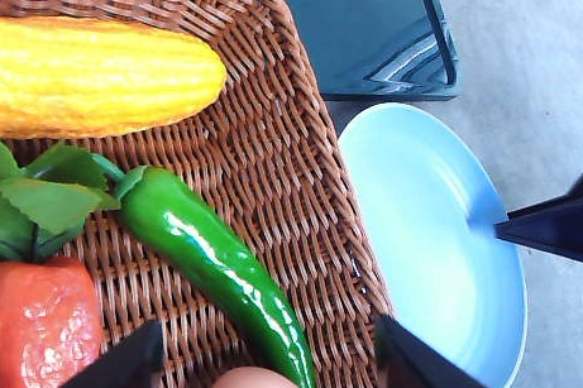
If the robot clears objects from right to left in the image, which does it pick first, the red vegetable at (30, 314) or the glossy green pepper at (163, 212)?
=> the glossy green pepper
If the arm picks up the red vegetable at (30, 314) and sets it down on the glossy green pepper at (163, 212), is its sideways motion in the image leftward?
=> no
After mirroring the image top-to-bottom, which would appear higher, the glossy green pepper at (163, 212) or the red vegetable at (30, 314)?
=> the red vegetable
